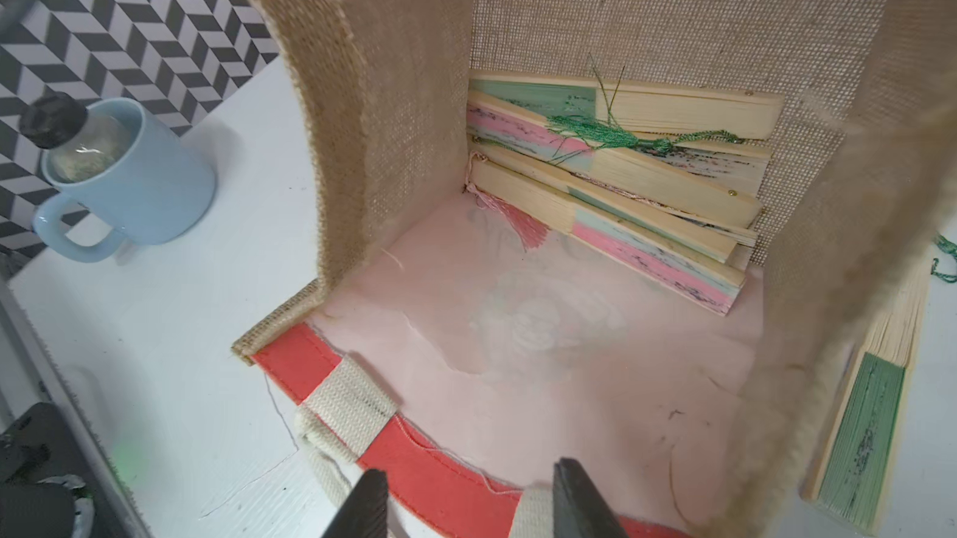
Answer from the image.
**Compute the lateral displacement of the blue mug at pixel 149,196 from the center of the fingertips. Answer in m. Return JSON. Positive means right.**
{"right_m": -0.256}

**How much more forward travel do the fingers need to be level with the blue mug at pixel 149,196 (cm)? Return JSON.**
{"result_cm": 29.2}

